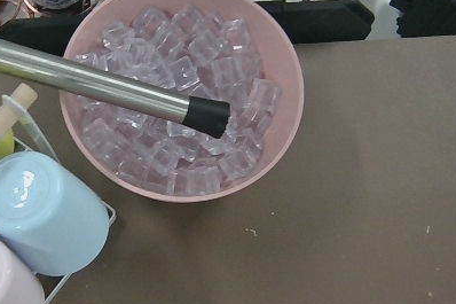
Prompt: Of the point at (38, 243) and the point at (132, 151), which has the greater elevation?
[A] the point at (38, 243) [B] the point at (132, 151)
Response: [A]

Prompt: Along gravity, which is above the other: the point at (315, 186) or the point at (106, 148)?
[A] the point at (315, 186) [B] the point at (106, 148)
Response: [B]

